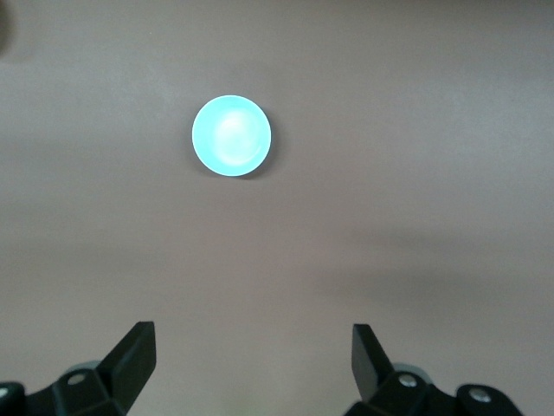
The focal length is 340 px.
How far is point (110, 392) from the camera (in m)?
0.11
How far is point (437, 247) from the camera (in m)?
0.56
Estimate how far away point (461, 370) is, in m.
0.60
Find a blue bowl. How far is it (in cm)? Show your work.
Position in the image: (231, 137)
Endpoints: (231, 95), (231, 176)
Size in pixels = 176 - 95 = 81 px
True size: about 12.2 cm
Depth = focal length * true size / size in pixels = 340 * 12.2 / 81 = 51.2 cm
